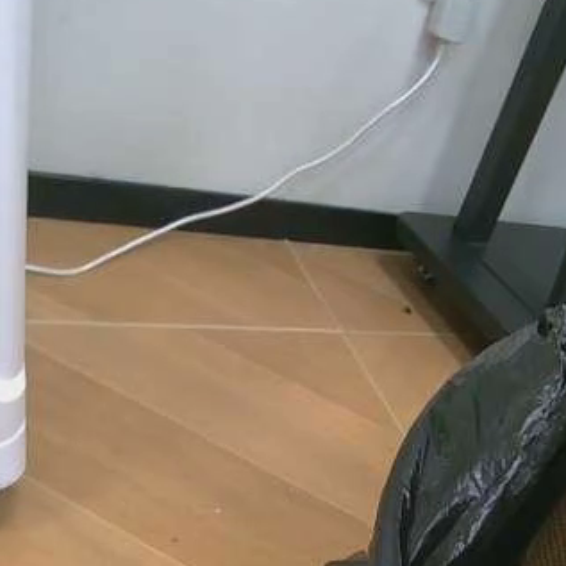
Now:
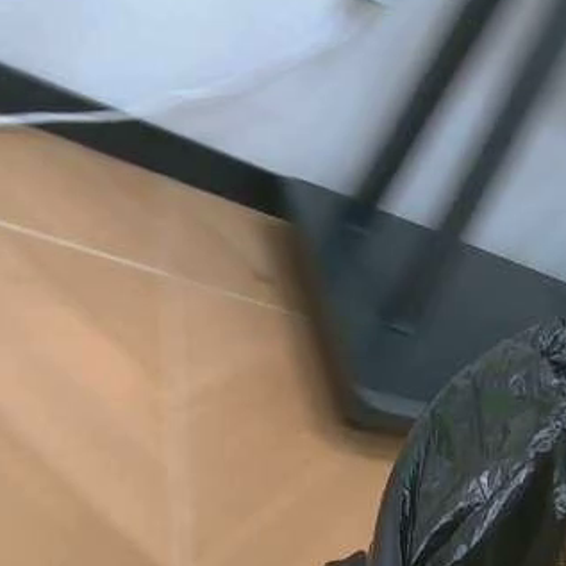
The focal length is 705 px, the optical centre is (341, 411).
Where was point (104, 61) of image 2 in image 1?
[226, 156]
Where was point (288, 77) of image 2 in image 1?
[382, 125]
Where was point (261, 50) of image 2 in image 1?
[357, 109]
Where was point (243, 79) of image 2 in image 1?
[344, 137]
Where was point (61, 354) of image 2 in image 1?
[309, 427]
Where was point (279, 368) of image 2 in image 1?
hidden
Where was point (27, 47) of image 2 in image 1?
[160, 162]
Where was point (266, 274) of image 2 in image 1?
[406, 304]
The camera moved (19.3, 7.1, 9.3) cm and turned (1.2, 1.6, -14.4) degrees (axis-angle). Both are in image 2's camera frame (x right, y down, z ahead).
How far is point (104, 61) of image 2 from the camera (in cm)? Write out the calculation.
Same point in image 1: (226, 156)
Lens distortion: small
With the camera's turn undone = (226, 156) rotated by (-1.2, -1.6, 14.4) degrees = (272, 149)
Parallax in x = 272 - 104 = 168 px
Pixels from centre = 272 - 341 = -69 px
Depth = (focal length * move right - pixels from centre * move ahead) / parallax = (705 * 19.3 - (-69) * 9.3) / 168 = (13606.5 - (-641.7)) / 168 = 14248.2 / 168 = 84.8 cm
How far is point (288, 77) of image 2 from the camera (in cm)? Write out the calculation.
Same point in image 1: (382, 125)
Lens distortion: small
With the camera's turn undone = (382, 125) rotated by (-1.2, -1.6, 14.4) degrees = (429, 159)
Parallax in x = 429 - 288 = 141 px
Pixels from centre = 429 - 341 = 88 px
Depth = (focal length * move right - pixels from centre * move ahead) / parallax = (705 * 19.3 - 88 * 9.3) / 141 = (13606.5 - 818.4) / 141 = 12788.1 / 141 = 90.7 cm
